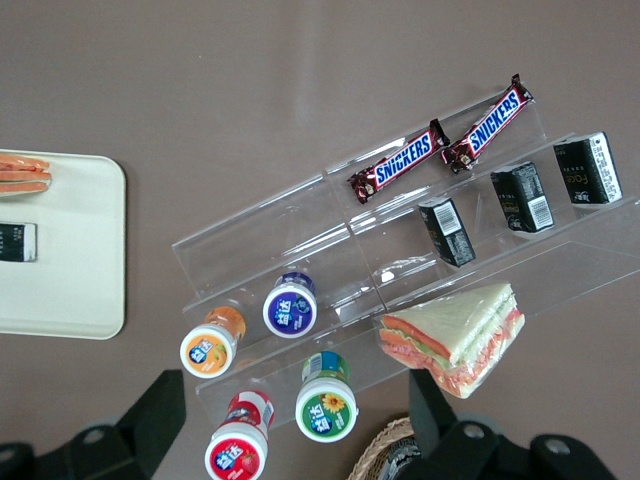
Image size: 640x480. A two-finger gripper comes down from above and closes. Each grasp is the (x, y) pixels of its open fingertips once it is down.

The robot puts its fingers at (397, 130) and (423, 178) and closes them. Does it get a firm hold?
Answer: No

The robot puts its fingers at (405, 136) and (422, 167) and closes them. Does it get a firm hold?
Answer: Yes

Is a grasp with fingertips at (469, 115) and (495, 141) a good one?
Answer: Yes

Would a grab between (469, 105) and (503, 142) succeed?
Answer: Yes

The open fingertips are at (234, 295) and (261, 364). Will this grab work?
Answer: No

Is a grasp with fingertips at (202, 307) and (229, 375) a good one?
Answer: Yes

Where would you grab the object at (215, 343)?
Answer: [[187, 321], [242, 361]]

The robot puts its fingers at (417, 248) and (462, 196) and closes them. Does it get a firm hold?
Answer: Yes

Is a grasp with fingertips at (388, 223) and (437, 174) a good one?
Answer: No

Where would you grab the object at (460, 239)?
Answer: [[423, 239], [463, 219]]

